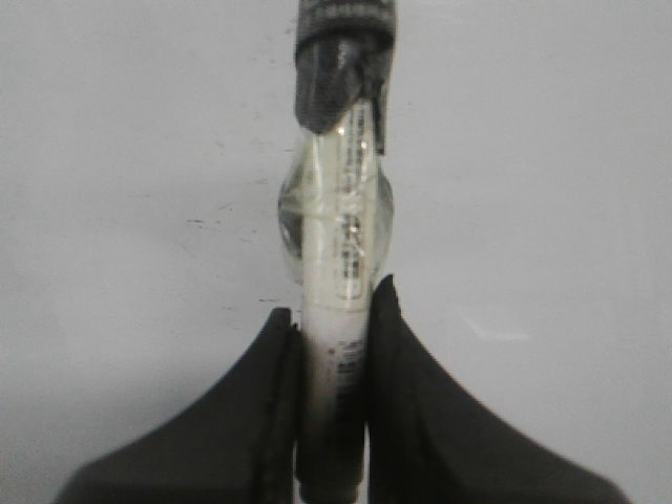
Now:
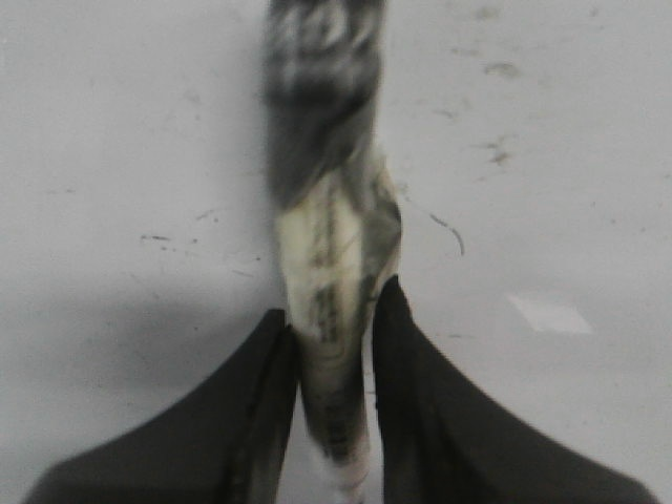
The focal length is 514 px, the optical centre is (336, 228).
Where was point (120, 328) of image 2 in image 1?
[167, 286]
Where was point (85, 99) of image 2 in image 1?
[158, 154]
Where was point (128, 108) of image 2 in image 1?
[181, 158]
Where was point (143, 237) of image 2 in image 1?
[184, 229]
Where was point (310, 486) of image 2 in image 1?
hidden
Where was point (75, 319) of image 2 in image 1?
[140, 282]
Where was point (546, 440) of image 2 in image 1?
on the gripper
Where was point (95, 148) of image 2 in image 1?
[160, 180]
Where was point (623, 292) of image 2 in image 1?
[443, 247]
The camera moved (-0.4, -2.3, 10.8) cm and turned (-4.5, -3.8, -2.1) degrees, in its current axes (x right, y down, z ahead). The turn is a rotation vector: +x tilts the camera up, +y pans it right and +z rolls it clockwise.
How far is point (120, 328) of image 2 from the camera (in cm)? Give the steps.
Same point in image 1: (167, 286)
Lens distortion: small
Without the rotation = (167, 286) rotated by (4.5, 3.8, 2.1) degrees = (204, 239)
Disparity in y = 239 - 328 = -89 px
Pixels from centre = 239 - 228 = 11 px
Depth = (focal length · move down - pixels from centre · move ahead) / disparity = (514 · (-2.3) - 11 · 10.8) / (-89) = (-1182.2 - 118.8) / (-89) = -1301 / (-89) = 14.6 cm
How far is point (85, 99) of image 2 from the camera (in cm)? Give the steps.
Same point in image 1: (158, 154)
Lens distortion: small
Without the rotation = (158, 154) rotated by (4.5, 3.8, 2.1) degrees = (197, 108)
Disparity in x = 197 - 85 = 112 px
Pixels from centre = 197 - 336 = -139 px
Depth = (focal length · move right - pixels from centre · move ahead) / disparity = (514 · (-0.4) - (-139) · 10.8) / 112 = (-205.6 - (-1501.2)) / 112 = 1295.6 / 112 = 11.6 cm
